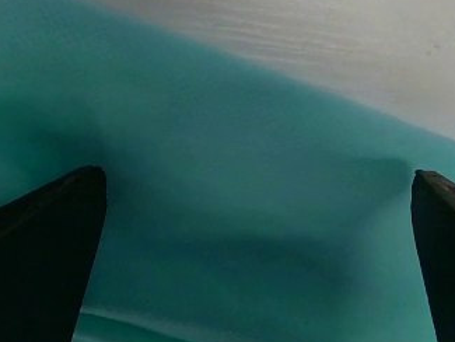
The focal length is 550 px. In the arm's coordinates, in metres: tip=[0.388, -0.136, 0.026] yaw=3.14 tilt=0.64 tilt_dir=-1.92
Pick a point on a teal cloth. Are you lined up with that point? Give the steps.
Teal cloth: pixel (255, 314)
Where the gripper would land, going straight down: (246, 165)
Error right in the image ~ 0.002 m
Error up in the image ~ -0.051 m
Image right, in the arm's axes = (cos(yaw), sin(yaw)) = (cos(3.14), sin(3.14)) = (-1.000, 0.002)
Image up, in the arm's axes = (-sin(yaw), cos(yaw)) = (-0.002, -1.000)
Move = error right * image right + error up * image up = 0.002 * (-1.000, 0.002) + (-0.051) * (-0.002, -1.000) = (-0.002, 0.051) m
Goal = tip + move = (0.388, -0.136) + (-0.002, 0.051) = (0.386, -0.085) m
Length of the move = sqrt((-0.002)**2 + 0.051**2) = 0.051 m
Lined up (within 0.02 m)? 0.051 >= 0.02, so no
